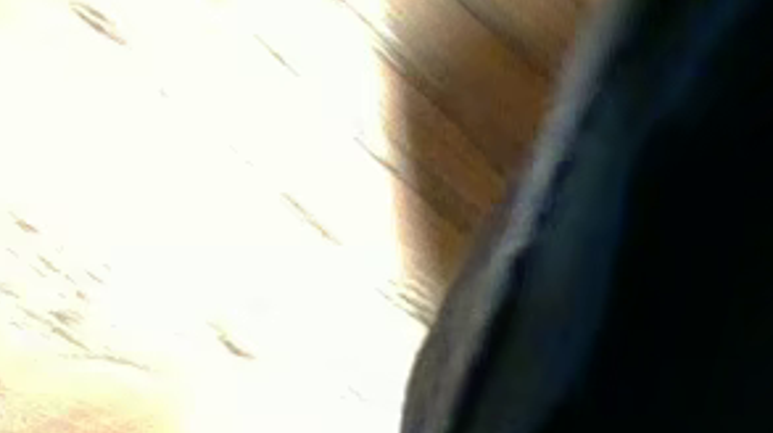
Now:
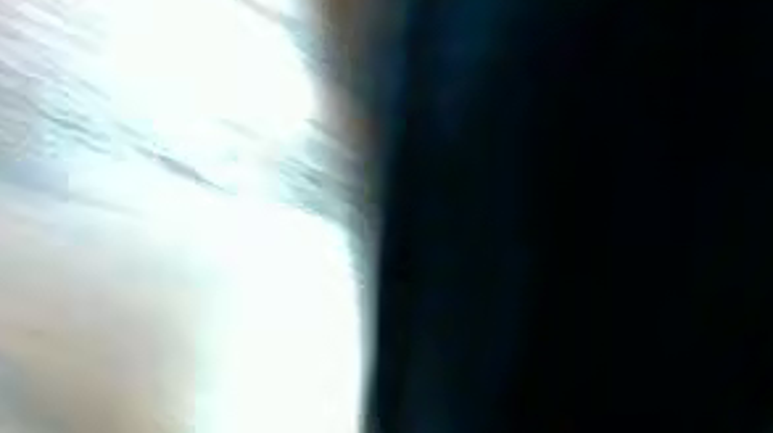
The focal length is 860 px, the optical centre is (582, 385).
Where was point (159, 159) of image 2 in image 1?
[223, 350]
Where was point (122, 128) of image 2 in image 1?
[196, 323]
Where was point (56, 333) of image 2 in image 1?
out of view
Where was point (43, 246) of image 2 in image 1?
[107, 409]
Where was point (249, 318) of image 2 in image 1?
out of view
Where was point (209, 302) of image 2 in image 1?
out of view
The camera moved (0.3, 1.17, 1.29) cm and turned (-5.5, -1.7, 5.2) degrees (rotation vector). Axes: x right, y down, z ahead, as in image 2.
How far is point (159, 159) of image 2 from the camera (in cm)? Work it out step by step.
In image 1: (223, 350)
Lens distortion: small
Without the rotation = (223, 350) rotated by (5.5, 1.7, -5.2) degrees = (245, 299)
Shift in y = 299 - 159 = 140 px
Pixels from centre = 299 - 385 = -86 px
Depth = (focal length * move down - pixels from centre * move ahead) / shift = (860 * 1.17 - (-86) * 1.29) / 140 = (1006.2 - (-110.94)) / 140 = 1117.14 / 140 = 8.0 cm
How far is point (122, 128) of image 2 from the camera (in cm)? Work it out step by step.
In image 1: (196, 323)
Lens distortion: small
Without the rotation = (196, 323) rotated by (5.5, 1.7, -5.2) degrees = (215, 275)
Shift in y = 275 - 128 = 147 px
Pixels from centre = 275 - 385 = -110 px
Depth = (focal length * move down - pixels from centre * move ahead) / shift = (860 * 1.17 - (-110) * 1.29) / 147 = (1006.2 - (-141.9)) / 147 = 1148.1 / 147 = 7.8 cm
